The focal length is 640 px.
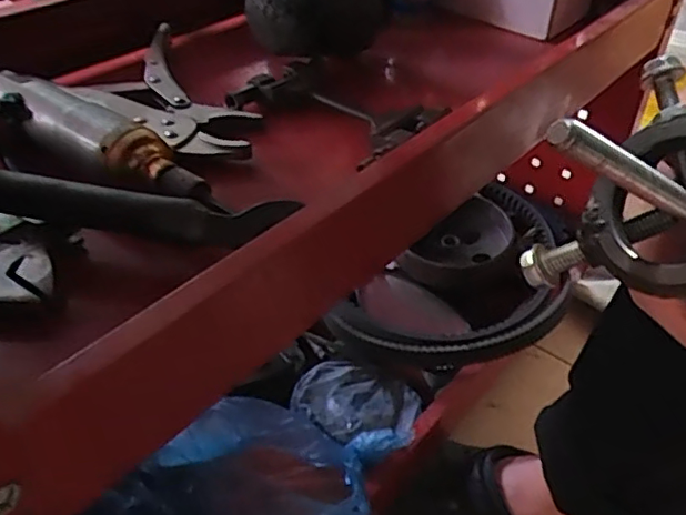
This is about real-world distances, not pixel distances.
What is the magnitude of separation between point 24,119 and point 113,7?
0.519 feet

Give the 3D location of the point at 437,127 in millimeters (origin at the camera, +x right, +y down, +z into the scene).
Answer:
(50, -68, 337)

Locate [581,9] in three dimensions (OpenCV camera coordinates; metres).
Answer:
(0.220, -0.229, 0.593)

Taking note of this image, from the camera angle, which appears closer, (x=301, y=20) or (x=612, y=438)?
(x=301, y=20)

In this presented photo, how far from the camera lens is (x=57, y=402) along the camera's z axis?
218 mm

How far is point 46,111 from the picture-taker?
37.2cm

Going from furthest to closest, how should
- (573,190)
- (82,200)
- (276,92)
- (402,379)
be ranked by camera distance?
(573,190), (402,379), (276,92), (82,200)

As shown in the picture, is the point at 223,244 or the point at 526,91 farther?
the point at 526,91

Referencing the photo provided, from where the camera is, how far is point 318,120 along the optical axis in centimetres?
43.1

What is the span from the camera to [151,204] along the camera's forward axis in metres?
0.312

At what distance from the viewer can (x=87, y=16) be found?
470 mm

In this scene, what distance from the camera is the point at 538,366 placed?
29.02 inches

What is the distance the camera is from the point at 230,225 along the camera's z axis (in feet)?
1.017

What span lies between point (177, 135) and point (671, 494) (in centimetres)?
42.1

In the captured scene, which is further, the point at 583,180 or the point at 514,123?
the point at 583,180

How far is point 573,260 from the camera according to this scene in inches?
7.80

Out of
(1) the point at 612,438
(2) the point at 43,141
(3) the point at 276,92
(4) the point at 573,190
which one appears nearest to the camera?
(2) the point at 43,141

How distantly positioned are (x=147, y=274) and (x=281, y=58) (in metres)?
0.219

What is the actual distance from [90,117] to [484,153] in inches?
8.87

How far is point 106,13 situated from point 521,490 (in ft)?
1.617

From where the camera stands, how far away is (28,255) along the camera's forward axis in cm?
30.3

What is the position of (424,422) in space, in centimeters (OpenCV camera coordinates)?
(6.9, 13.9, 54.2)

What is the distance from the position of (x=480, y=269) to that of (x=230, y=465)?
13.09 inches
